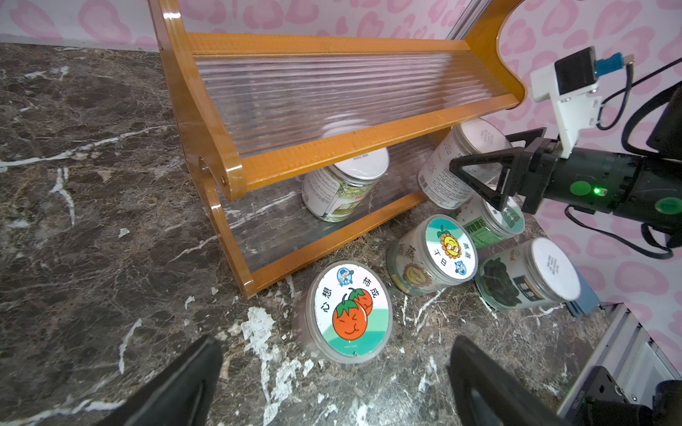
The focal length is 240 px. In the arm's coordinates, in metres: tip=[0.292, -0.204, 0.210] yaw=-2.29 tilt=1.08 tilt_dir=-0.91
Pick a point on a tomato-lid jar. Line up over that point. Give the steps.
Tomato-lid jar: pixel (344, 311)
Going straight down, the gripper lands at: (270, 367)
Error right in the image: about 0.049 m
Error up in the image: about 0.038 m
Image right, in the arm's axes = (cos(yaw), sin(yaw)) = (cos(-2.29), sin(-2.29)) = (-0.659, -0.752)
Image up, in the arm's axes = (-sin(yaw), cos(yaw)) = (0.752, -0.659)
Move = error right * image right + error up * image up = 0.049 * (-0.659, -0.752) + 0.038 * (0.752, -0.659) = (-0.004, -0.062) m
New position = tip + move = (0.292, -0.204) + (-0.004, -0.062) = (0.288, -0.266) m
Length of the move = sqrt((-0.004)^2 + (-0.062)^2) = 0.062 m
Already lined up (within 0.02 m)? 0.062 >= 0.02, so no
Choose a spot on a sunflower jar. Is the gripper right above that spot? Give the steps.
Sunflower jar: pixel (432, 259)
Going straight down, the gripper lands at: (270, 367)
Error right in the image: about 0.161 m
Error up in the image: about 0.100 m
Image right, in the arm's axes = (cos(yaw), sin(yaw)) = (cos(-2.29), sin(-2.29)) = (-0.659, -0.752)
Image up, in the arm's axes = (-sin(yaw), cos(yaw)) = (0.752, -0.659)
Move = error right * image right + error up * image up = 0.161 * (-0.659, -0.752) + 0.100 * (0.752, -0.659) = (-0.031, -0.187) m
New position = tip + move = (0.292, -0.204) + (-0.031, -0.187) = (0.261, -0.391) m
Length of the move = sqrt((-0.031)^2 + (-0.187)^2) = 0.190 m
Lined up (within 0.02 m)? 0.190 >= 0.02, so no
